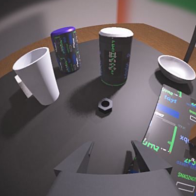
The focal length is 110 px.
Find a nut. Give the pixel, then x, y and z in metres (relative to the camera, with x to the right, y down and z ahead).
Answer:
[104,103], at (0.012, 0.011, 0.213)

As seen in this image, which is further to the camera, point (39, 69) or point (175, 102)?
point (175, 102)

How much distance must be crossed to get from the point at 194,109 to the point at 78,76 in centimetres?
29.9

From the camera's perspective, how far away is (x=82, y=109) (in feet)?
0.703

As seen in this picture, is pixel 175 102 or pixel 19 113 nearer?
pixel 175 102

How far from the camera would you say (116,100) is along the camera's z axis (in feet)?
0.727

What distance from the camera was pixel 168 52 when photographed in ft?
6.329

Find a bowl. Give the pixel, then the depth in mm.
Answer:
(176, 69), 279 mm

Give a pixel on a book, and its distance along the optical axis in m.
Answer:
[181,151], 0.121 m

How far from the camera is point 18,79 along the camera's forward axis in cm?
22.6

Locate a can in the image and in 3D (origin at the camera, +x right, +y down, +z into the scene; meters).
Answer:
[114, 55], at (0.029, -0.079, 0.187)

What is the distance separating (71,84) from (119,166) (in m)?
0.211

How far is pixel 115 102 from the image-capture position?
21.8 cm

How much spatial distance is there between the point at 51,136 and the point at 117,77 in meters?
0.176

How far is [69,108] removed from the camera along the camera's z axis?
21.8cm

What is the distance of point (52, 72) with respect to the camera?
0.200 metres

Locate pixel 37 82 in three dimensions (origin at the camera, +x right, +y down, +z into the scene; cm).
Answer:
(-11.0, -2.9, 17.4)

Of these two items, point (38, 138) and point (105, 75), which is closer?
point (38, 138)

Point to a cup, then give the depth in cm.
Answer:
[38, 75], 16.6 cm

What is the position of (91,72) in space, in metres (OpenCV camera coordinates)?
(-0.020, -0.069, 0.293)

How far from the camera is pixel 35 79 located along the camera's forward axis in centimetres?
16.8

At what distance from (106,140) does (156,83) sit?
0.194 m
